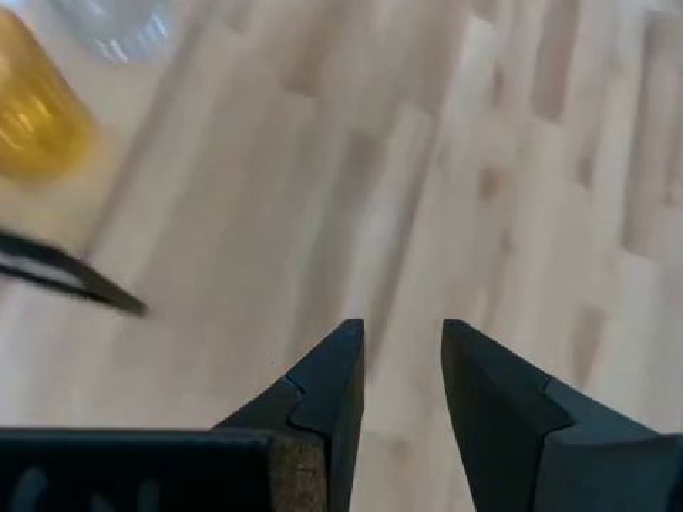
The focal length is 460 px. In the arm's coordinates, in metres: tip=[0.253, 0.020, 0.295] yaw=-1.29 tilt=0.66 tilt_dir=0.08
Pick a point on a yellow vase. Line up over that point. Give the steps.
Yellow vase: pixel (2, 98)
Going straight down, the gripper lands at: (326, 385)
Error right in the picture ≈ -0.157 m
Error up in the picture ≈ 0.110 m
Picture right, in the arm's axes = (cos(yaw), sin(yaw)) = (cos(-1.29), sin(-1.29)) = (0.277, -0.961)
Picture up, in the arm's axes = (-sin(yaw), cos(yaw)) = (0.961, 0.277)
Move = error right × picture right + error up × picture up = -0.157 × (0.277, -0.961) + 0.110 × (0.961, 0.277) = (0.062, 0.181) m
Target = tip + move = (0.253, 0.020) + (0.062, 0.181) = (0.315, 0.201) m
Length of the move = √(0.062² + 0.181²) = 0.191 m
Already lined up (within 0.02 m)? 0.191 ≥ 0.02, so no
